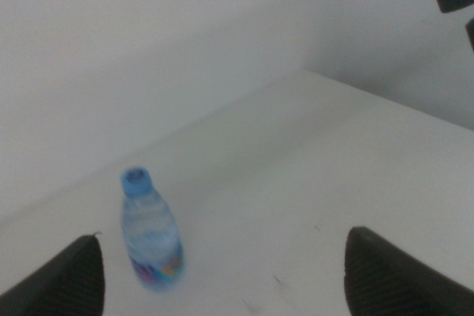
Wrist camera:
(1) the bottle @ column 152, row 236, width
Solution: Approx. 6.4cm
